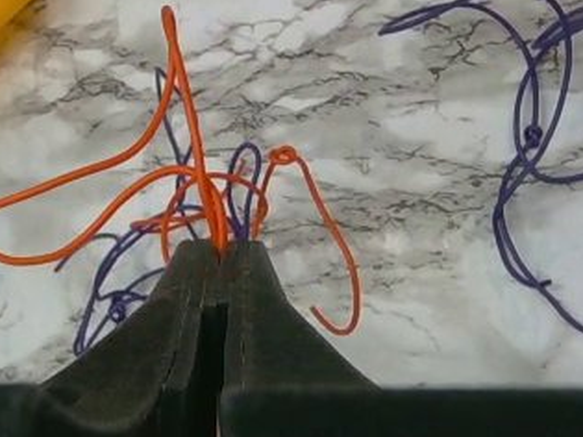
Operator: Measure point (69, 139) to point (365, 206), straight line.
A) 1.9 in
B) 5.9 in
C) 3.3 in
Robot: B
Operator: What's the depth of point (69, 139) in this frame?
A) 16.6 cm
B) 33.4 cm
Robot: B
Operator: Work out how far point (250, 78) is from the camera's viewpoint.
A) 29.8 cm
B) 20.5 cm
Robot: A
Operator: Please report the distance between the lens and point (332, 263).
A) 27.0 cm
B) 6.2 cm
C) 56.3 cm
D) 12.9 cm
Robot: A
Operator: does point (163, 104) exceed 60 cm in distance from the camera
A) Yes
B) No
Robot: B
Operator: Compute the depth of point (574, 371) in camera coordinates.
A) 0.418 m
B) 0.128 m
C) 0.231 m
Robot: C
